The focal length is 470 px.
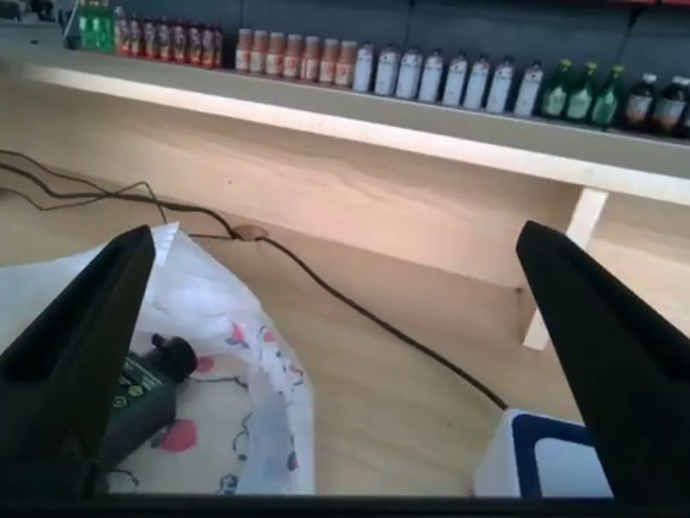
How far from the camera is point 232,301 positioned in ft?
1.128

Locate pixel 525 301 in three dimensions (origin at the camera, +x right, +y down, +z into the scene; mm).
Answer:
(174, 42, 473)

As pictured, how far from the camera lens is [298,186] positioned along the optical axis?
1.791 ft

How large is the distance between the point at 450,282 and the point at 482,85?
1422mm

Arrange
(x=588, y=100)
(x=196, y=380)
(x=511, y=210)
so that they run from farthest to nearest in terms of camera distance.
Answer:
(x=588, y=100) → (x=511, y=210) → (x=196, y=380)

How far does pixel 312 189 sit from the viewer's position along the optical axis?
541 mm

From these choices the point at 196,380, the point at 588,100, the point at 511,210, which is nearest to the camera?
the point at 196,380

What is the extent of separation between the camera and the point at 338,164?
20.32 inches

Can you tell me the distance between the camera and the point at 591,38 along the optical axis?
5.491 feet

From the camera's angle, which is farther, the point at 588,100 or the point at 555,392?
the point at 588,100

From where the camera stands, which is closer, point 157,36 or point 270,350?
point 270,350

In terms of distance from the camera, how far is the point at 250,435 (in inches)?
11.39

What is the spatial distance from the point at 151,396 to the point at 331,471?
4.57 inches

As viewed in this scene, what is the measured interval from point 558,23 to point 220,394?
5.996ft

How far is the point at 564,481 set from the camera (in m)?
0.244

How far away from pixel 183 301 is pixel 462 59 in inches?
64.59

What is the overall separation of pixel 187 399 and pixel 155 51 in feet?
6.390

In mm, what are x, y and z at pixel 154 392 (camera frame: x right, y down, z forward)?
(-113, 79, 270)

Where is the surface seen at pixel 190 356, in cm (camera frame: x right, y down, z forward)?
(-10.4, 6.6, 31.0)

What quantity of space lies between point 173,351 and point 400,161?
11.75 inches

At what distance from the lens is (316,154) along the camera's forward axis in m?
0.520

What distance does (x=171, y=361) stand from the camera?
0.300m

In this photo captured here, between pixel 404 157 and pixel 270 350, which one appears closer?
pixel 270 350
